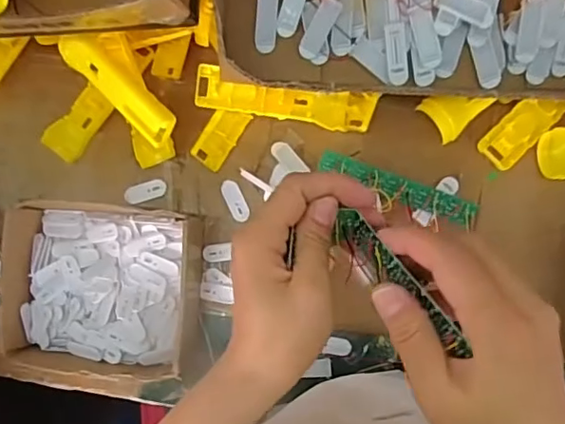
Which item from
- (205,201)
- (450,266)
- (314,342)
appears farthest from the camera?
(205,201)

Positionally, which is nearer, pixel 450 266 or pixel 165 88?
pixel 450 266

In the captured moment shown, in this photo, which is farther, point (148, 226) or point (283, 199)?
point (148, 226)

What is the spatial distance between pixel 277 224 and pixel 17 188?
48.6 cm

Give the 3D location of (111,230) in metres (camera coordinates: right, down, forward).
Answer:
(-0.197, 0.023, 0.621)

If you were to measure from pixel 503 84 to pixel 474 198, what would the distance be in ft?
0.384

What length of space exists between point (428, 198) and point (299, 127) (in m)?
0.164

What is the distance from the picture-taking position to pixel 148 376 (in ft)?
1.879

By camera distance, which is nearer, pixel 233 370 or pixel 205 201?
pixel 233 370

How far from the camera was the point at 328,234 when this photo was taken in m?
0.314

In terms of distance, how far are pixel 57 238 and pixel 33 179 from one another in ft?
0.274

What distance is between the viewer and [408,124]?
630 mm

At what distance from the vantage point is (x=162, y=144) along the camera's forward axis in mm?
604

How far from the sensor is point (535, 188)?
2.025 feet

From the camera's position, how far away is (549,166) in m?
0.613

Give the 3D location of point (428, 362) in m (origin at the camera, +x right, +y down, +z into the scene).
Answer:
(0.071, 0.074, 0.266)

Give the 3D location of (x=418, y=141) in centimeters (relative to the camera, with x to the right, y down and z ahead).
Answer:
(14.6, -7.3, 63.1)

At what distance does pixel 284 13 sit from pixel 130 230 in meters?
0.276

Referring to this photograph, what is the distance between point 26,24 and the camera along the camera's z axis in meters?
0.529

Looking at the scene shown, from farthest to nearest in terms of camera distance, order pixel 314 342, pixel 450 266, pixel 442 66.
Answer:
1. pixel 442 66
2. pixel 314 342
3. pixel 450 266

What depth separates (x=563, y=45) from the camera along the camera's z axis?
0.583 metres

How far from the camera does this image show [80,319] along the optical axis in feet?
2.016

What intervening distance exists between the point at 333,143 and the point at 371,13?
136mm
